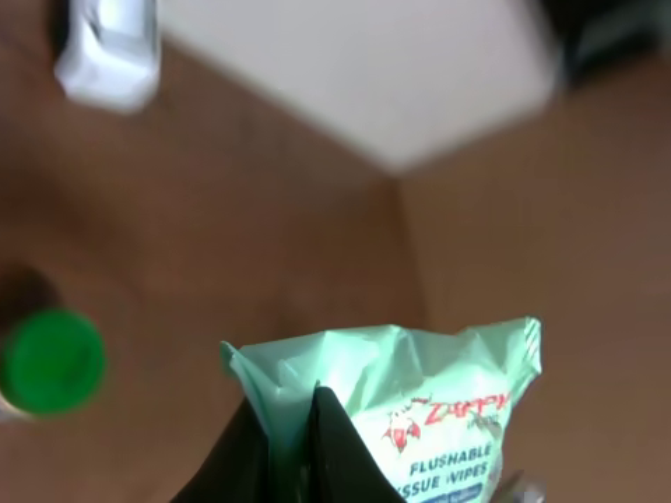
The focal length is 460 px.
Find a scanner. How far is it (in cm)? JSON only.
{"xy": [108, 50], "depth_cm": 42.8}
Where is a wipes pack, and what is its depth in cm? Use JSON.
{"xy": [418, 418], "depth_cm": 10.9}
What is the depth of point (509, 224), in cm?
93.0
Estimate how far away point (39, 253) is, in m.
0.39
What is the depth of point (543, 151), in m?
0.90
